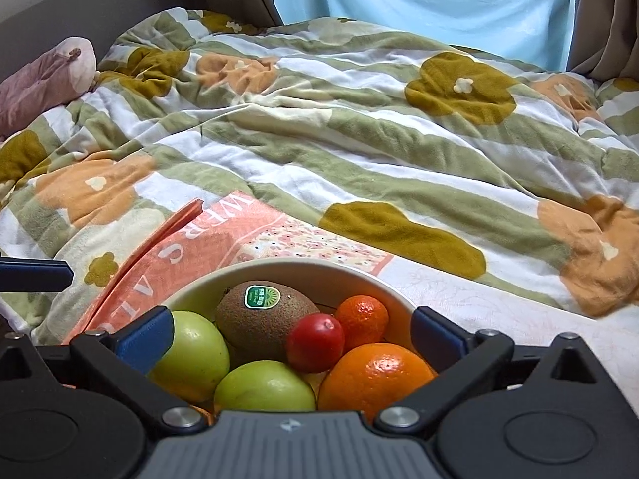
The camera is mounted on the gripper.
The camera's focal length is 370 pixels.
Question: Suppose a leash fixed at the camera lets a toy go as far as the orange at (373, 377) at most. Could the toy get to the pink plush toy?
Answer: No

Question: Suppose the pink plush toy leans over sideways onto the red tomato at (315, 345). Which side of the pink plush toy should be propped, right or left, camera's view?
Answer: Right

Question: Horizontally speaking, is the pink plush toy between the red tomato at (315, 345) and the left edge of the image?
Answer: Yes

